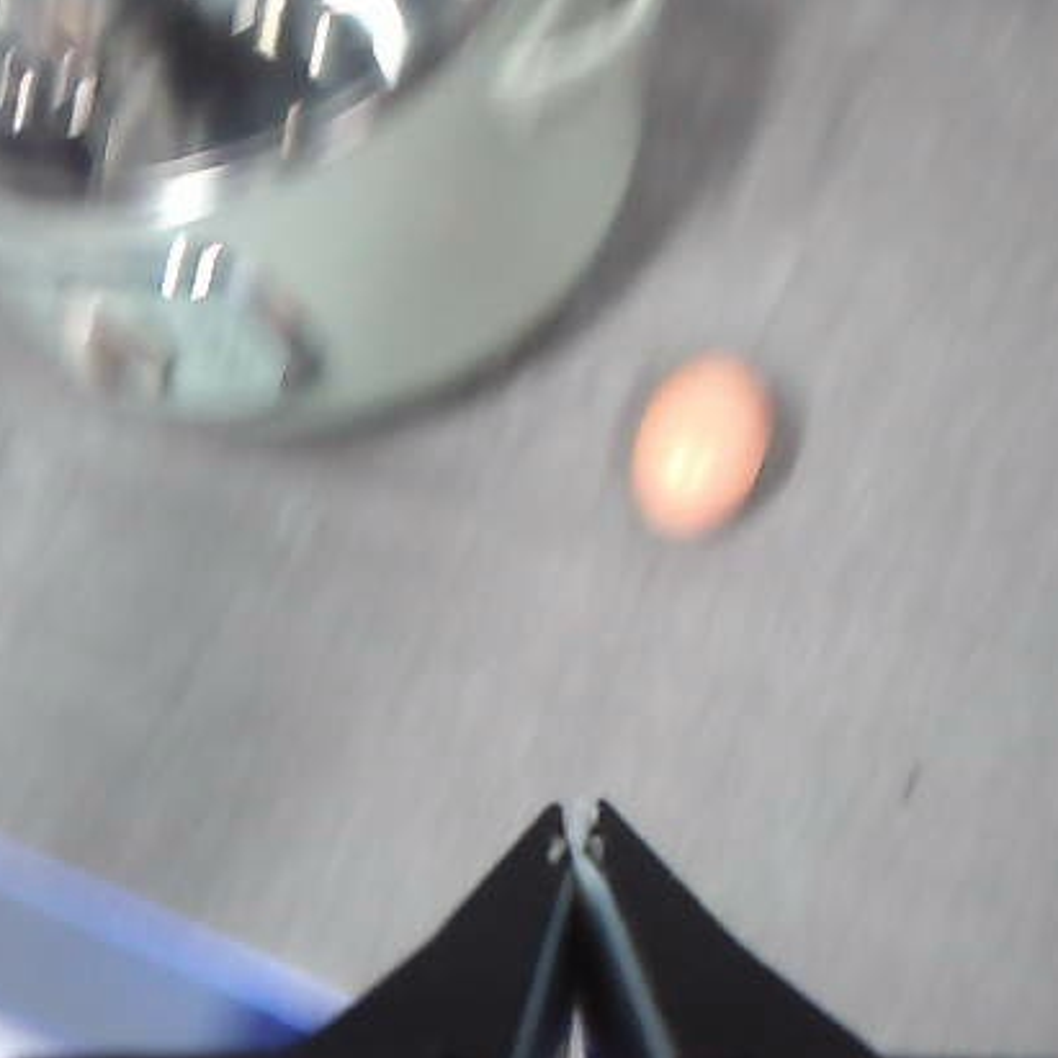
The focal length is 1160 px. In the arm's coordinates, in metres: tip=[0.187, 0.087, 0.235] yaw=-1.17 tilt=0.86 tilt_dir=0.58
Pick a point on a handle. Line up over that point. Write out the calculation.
Handle: at (549, 65)
Going straight down, the gripper lands at: (731, 1053)
Gap right in the image ≈ -0.030 m
Gap up in the image ≈ 0.260 m
Image right, in the arm's axes = (cos(yaw), sin(yaw)) = (cos(-1.17), sin(-1.17)) = (0.390, -0.921)
Image up, in the arm's axes = (-sin(yaw), cos(yaw)) = (0.921, 0.390)
Move = gap right × image right + gap up × image up = -0.030 × (0.390, -0.921) + 0.260 × (0.921, 0.390) = (0.228, 0.129) m
Target = tip + move = (0.187, 0.087) + (0.228, 0.129) = (0.415, 0.216) m
Distance to move = √(0.228² + 0.129²) = 0.262 m
Already lined up (within 0.02 m)? 0.262 ≥ 0.02, so no
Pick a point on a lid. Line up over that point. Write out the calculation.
Lid: at (39, 96)
Going straight down, the gripper lands at: (731, 1053)
Gap right in the image ≈ -0.237 m
Gap up in the image ≈ 0.334 m
Image right, in the arm's axes = (cos(yaw), sin(yaw)) = (cos(-1.17), sin(-1.17)) = (0.390, -0.921)
Image up, in the arm's axes = (-sin(yaw), cos(yaw)) = (0.921, 0.390)
Move = gap right × image right + gap up × image up = -0.237 × (0.390, -0.921) + 0.334 × (0.921, 0.390) = (0.215, 0.349) m
Target = tip + move = (0.187, 0.087) + (0.215, 0.349) = (0.402, 0.436) m
Distance to move = √(0.215² + 0.349²) = 0.410 m
Already lined up (within 0.02 m)? 0.410 ≥ 0.02, so no
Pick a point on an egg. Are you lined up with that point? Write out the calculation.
Egg: at (709, 418)
Going straight down, the gripper lands at: (731, 1053)
Gap right in the image ≈ 0.006 m
Gap up in the image ≈ 0.189 m
Image right, in the arm's axes = (cos(yaw), sin(yaw)) = (cos(-1.17), sin(-1.17)) = (0.390, -0.921)
Image up, in the arm's axes = (-sin(yaw), cos(yaw)) = (0.921, 0.390)
Move = gap right × image right + gap up × image up = 0.006 × (0.390, -0.921) + 0.189 × (0.921, 0.390) = (0.176, 0.068) m
Target = tip + move = (0.187, 0.087) + (0.176, 0.068) = (0.363, 0.155) m
Distance to move = √(0.176² + 0.068²) = 0.189 m
Lined up (within 0.02 m)? 0.189 ≥ 0.02, so no
